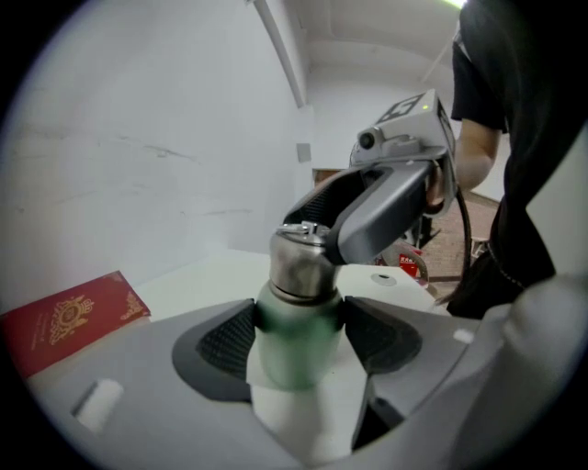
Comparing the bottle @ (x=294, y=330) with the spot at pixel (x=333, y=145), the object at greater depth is the spot at pixel (x=333, y=145).
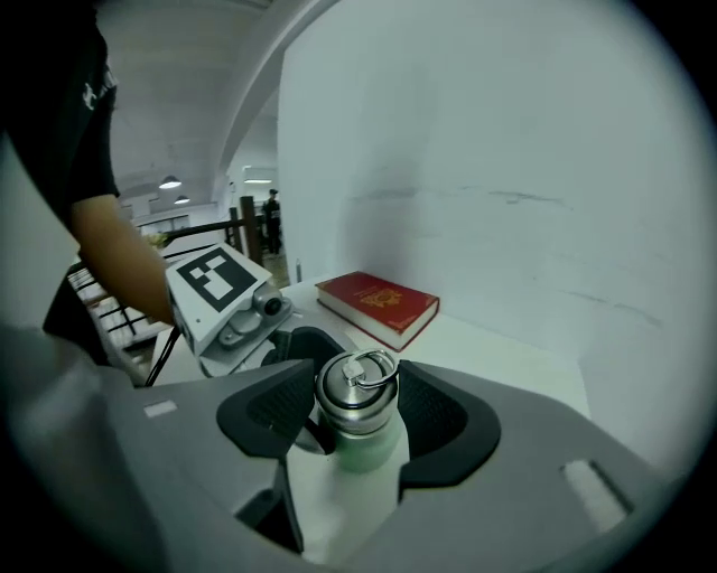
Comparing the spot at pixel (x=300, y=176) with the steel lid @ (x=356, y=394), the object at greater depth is the spot at pixel (x=300, y=176).
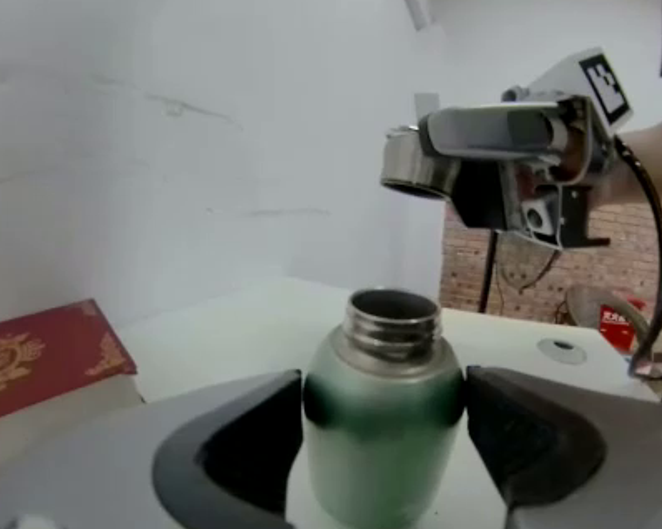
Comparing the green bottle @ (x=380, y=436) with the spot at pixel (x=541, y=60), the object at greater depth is the spot at pixel (x=541, y=60).
